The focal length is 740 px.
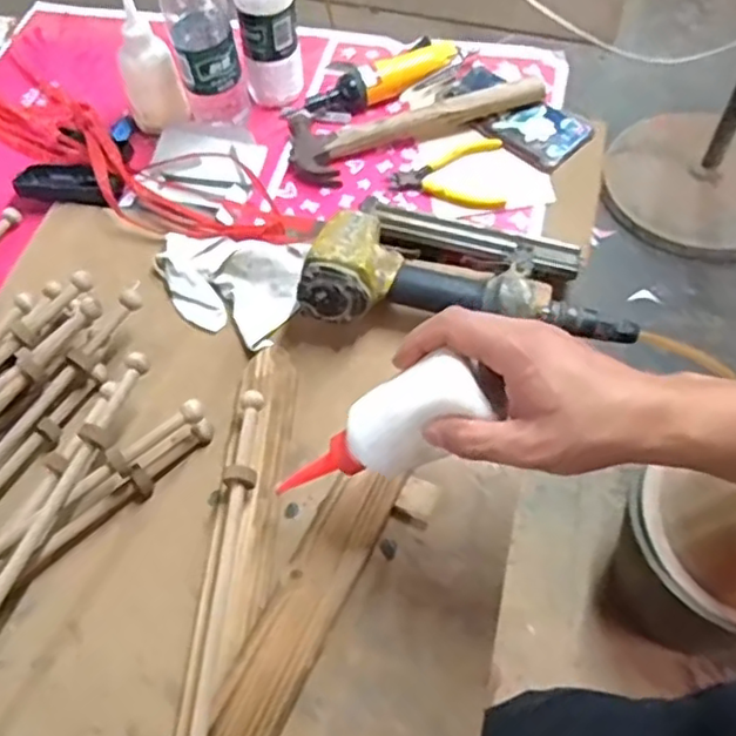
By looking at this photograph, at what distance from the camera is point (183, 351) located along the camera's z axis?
0.644 meters

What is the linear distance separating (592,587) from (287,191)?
29.88 inches

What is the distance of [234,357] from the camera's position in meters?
0.635

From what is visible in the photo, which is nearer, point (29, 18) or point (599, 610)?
point (29, 18)

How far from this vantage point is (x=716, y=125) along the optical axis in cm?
139.0

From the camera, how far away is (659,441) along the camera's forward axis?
1.342 ft

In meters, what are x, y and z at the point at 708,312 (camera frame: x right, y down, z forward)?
(0.607, -0.099, 1.352)

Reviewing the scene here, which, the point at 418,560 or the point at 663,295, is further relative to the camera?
the point at 663,295

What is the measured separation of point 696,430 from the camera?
407 millimetres

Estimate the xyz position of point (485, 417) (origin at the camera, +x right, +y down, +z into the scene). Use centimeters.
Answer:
(6.7, 2.8, 43.0)

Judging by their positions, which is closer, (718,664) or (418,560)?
(418,560)

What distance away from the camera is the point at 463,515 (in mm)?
562

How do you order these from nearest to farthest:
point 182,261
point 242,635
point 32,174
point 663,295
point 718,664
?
1. point 242,635
2. point 182,261
3. point 32,174
4. point 718,664
5. point 663,295

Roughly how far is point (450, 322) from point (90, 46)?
692 millimetres

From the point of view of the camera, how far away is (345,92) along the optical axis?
789 millimetres

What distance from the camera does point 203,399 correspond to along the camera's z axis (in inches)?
24.24

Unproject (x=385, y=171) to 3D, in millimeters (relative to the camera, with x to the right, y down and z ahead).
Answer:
(17, -201, 760)

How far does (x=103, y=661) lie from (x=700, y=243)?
1.288m

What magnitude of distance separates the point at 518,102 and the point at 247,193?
29.8 centimetres

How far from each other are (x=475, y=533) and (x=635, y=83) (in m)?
1.363

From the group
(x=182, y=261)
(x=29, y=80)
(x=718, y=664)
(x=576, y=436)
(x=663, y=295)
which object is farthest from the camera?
(x=663, y=295)

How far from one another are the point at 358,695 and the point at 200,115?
0.592m

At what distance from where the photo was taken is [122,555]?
0.553 m
